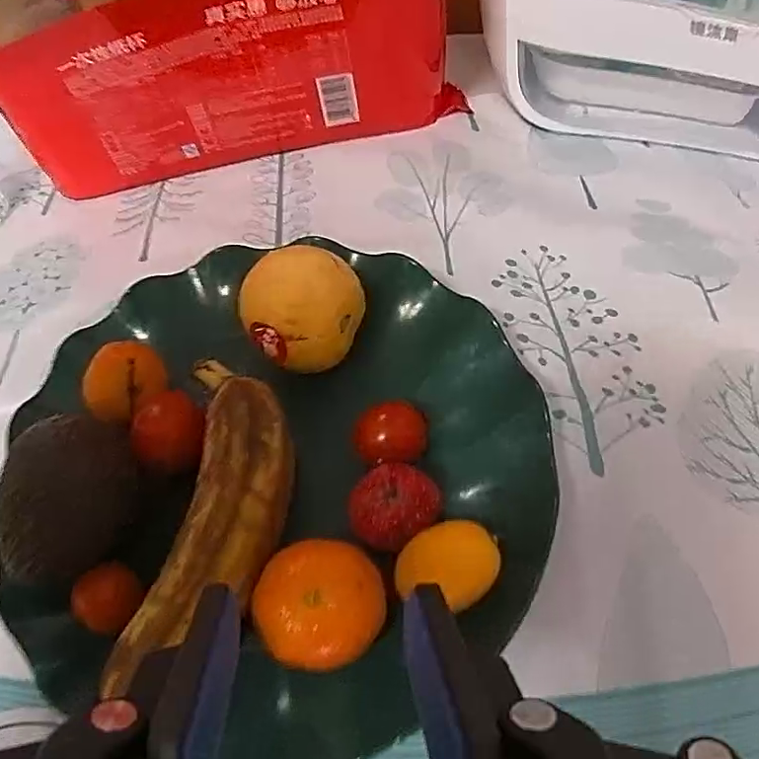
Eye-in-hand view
Which lies at a shorter distance from the camera: the banana seen at column 227, row 537 or the dark green plate seen at column 429, row 345?
the banana
will need to grip the big yellow pomelo-like fruit seen at column 298, row 305, how wide is it
(in cm) A rough figure will do.
5 centimeters
How long would a straight line from the avocado seen at column 62, row 501 to the banana seen at column 227, row 537 be (cm)? A rough figure will do.
7 centimeters
